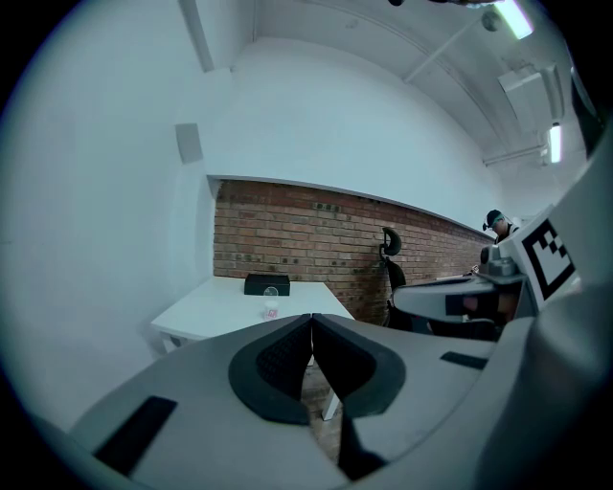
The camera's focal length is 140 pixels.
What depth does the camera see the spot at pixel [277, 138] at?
Approximately 77.3 cm.
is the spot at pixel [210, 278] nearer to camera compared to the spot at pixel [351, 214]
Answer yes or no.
Yes.
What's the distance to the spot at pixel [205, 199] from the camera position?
75.9 cm from the camera.
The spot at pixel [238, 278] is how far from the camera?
The spot at pixel [238, 278] sits about 94.2 cm away.
